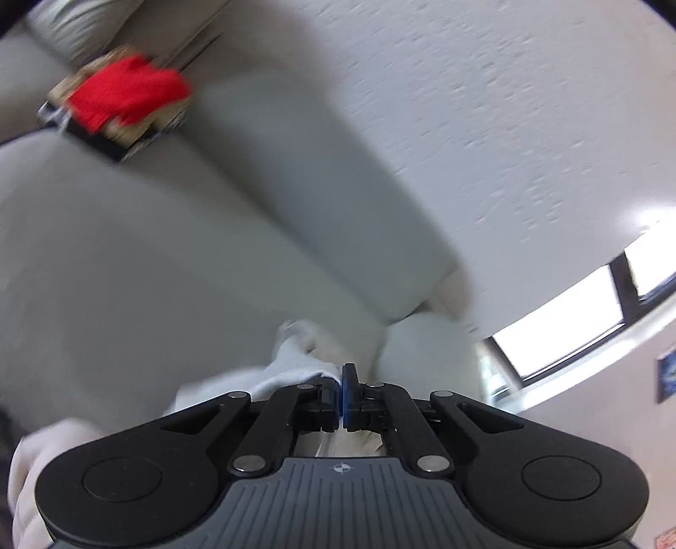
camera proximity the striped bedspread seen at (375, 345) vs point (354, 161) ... Not in frame
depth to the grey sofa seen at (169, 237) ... 433 mm
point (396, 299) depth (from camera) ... 776 mm
